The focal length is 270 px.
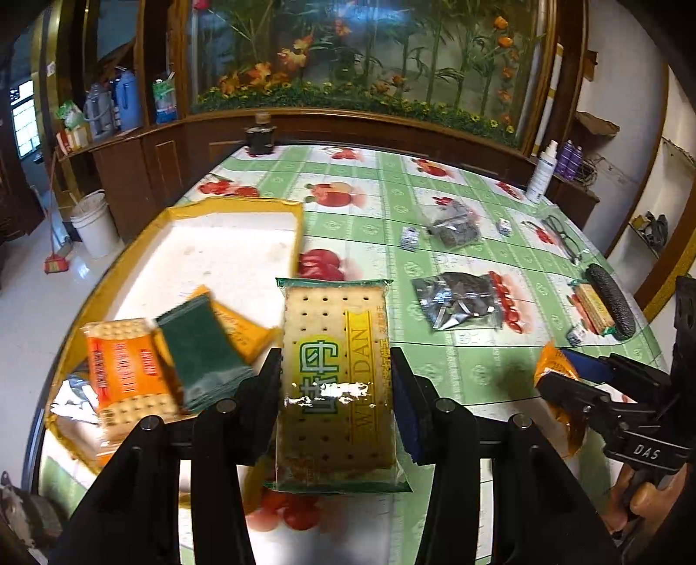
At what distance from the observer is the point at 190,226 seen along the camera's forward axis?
0.304 metres

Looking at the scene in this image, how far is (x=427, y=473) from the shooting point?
14.6 cm

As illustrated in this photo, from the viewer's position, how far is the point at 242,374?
0.155 metres

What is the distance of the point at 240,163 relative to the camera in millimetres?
477

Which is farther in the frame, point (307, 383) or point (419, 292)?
point (419, 292)

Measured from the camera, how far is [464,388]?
195mm

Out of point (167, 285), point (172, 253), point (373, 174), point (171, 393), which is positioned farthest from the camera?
point (373, 174)

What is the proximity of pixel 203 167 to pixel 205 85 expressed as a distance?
461mm

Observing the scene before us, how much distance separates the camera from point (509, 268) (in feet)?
1.021

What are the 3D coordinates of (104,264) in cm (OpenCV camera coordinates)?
(-149.9, -13.2, 126.3)

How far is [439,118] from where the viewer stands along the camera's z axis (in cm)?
104.5

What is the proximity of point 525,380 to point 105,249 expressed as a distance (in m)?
2.068

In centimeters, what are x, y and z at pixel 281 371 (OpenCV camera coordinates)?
(-2.2, 3.6, 10.5)

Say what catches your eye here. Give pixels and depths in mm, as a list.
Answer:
- orange cracker pack (124, 370): 133 mm
- orange packet (241, 328): 191 mm
- green-edged cracker pack (338, 374): 104 mm
- fruit-print tablecloth (393, 208): 382 mm
- yellow box (234, 209): 292 mm
- dark green packet (201, 352): 163 mm

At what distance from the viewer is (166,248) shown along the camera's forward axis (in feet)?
0.913

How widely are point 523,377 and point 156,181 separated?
5.167 feet

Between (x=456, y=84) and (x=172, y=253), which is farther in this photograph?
(x=456, y=84)

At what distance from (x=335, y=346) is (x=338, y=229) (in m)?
0.242
